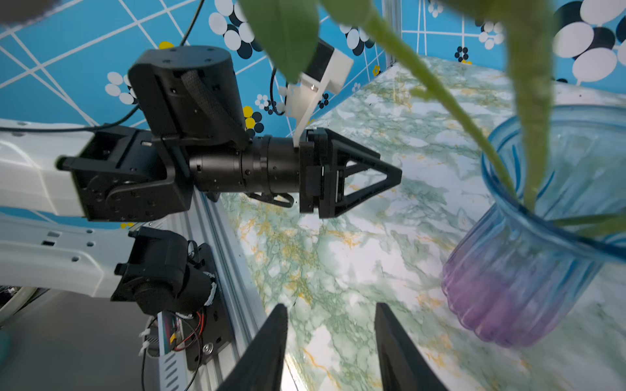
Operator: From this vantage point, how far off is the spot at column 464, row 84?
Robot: 53.9 centimetres
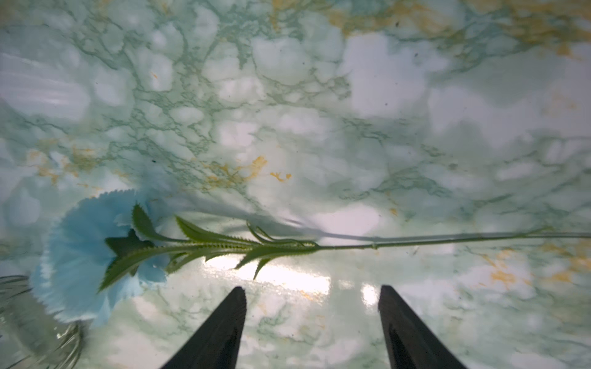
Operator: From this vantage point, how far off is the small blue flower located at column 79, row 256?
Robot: 11.4 centimetres
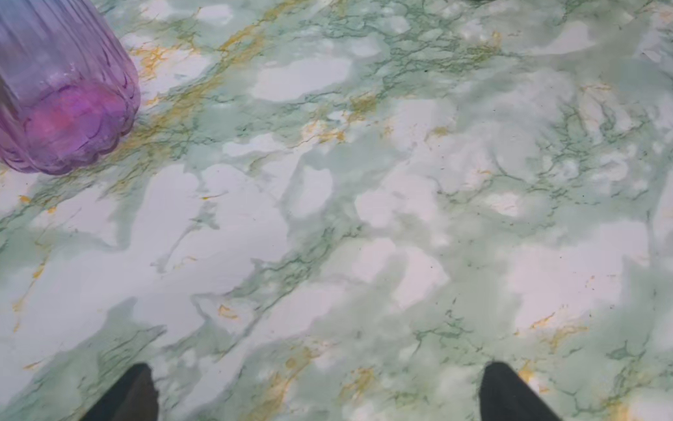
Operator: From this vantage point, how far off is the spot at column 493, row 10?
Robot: 38.6 centimetres
